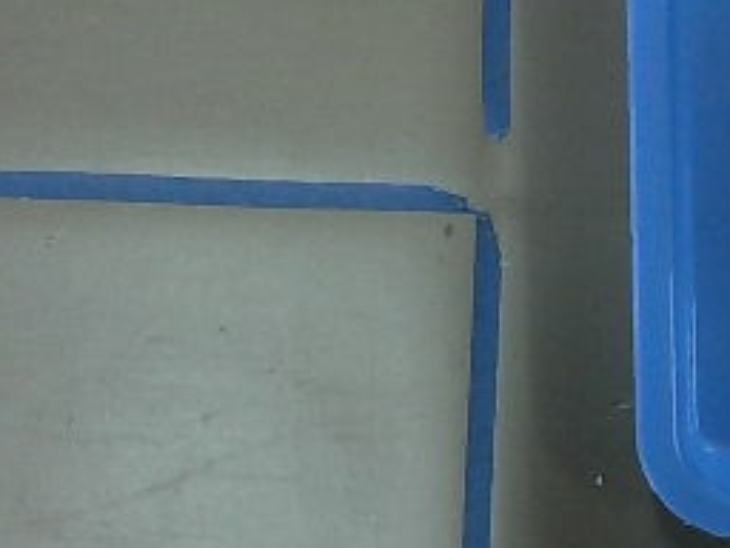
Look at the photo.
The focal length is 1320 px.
The spot at (201, 1) — depth?
About 48.6 centimetres
Camera distance of the spot at (340, 440)?
About 49.8 centimetres
depth of the spot at (163, 146)
About 49.3 centimetres
Where along the depth axis is the spot at (451, 503), counting from the camera?
About 49.6 centimetres
How far off is the spot at (603, 92) from whoever took this picture?
About 47.4 centimetres
The spot at (332, 321) — depth?
About 49.3 centimetres
